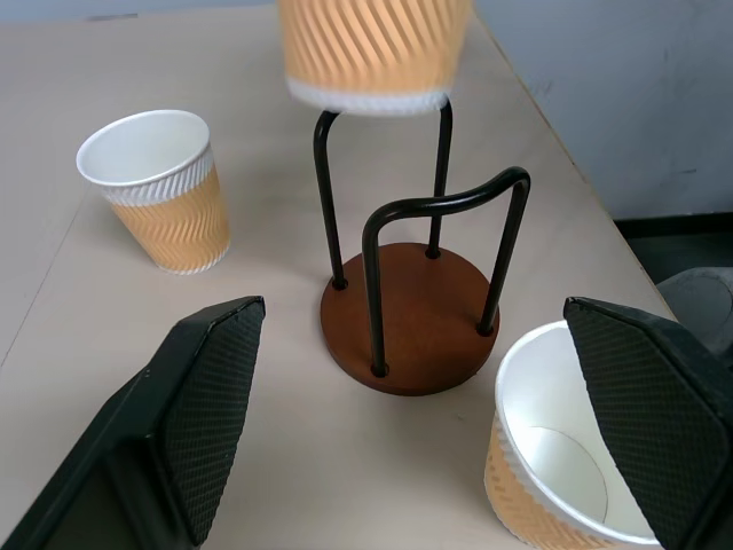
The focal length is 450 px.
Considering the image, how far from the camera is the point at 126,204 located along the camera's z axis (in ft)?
0.810

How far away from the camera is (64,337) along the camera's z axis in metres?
0.275

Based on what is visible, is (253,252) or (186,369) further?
(253,252)

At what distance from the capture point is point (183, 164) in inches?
9.58

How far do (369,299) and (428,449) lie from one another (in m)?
0.088

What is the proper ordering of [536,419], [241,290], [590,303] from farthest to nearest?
[241,290]
[536,419]
[590,303]

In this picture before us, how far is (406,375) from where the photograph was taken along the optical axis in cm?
24.3

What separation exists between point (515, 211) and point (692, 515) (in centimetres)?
13.8

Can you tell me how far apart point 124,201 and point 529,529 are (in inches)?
9.78

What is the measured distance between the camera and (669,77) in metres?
0.875

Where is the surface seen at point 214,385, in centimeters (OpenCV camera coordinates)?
(-2.5, 1.8, 7.5)

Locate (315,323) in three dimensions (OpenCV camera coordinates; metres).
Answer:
(-0.031, 0.028, 0.275)

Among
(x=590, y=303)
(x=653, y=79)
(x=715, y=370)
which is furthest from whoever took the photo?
(x=653, y=79)

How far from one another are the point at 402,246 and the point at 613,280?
0.136 m

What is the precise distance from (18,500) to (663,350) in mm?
279

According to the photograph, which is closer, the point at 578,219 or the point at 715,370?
the point at 715,370

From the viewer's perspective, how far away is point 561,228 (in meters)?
0.314

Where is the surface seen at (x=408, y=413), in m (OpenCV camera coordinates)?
(0.022, 0.071, 0.237)

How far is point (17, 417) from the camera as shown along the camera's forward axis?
0.244 m

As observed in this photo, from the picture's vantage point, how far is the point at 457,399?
0.241 m

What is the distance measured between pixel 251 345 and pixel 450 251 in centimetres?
21.7

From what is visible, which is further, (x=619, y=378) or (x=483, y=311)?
(x=483, y=311)

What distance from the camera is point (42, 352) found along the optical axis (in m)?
0.270
